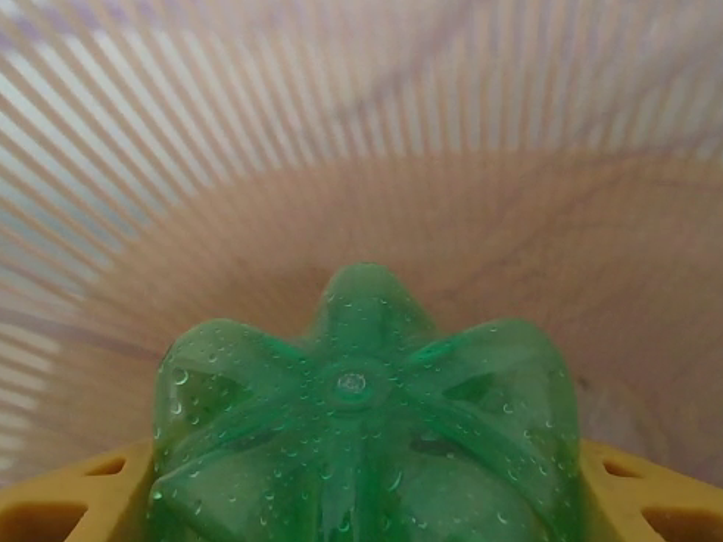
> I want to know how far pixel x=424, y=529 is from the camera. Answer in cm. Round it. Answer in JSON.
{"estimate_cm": 6}
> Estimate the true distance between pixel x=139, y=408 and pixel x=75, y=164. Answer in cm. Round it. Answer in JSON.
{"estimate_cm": 9}
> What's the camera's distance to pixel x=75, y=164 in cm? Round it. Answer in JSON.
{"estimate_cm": 15}
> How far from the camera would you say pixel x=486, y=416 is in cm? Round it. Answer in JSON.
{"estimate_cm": 8}
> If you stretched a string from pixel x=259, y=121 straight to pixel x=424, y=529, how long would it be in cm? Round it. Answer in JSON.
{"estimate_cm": 12}
